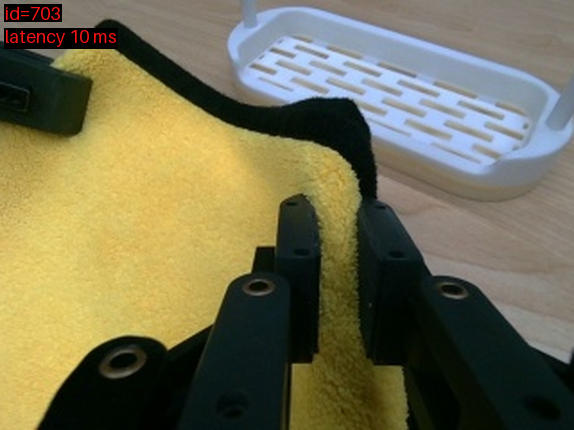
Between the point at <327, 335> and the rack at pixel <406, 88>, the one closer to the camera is the point at <327, 335>.
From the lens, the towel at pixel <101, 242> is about 12 cm away.
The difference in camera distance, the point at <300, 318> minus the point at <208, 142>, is -5 cm.
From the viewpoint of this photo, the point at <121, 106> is 15 cm away.
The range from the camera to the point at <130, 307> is 11 cm.
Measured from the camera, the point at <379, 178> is 17 cm away.
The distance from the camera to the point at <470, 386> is 5 cm.
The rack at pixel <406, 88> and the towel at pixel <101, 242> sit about 15 cm from each other.
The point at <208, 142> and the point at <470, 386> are 10 cm apart.
